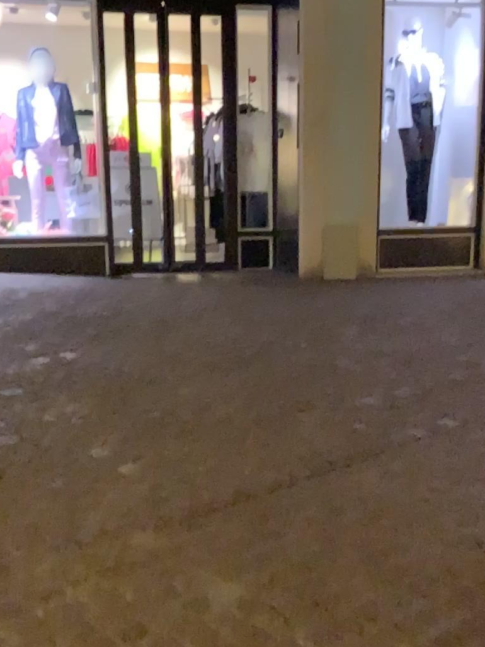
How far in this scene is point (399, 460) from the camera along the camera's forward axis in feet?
12.5

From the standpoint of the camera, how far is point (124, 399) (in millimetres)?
4366

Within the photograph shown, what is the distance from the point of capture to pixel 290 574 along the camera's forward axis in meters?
2.90

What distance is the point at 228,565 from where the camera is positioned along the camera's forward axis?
2.94 meters

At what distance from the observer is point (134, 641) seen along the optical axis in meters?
2.50

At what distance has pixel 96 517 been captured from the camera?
321cm

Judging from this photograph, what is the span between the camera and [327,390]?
4.60 metres
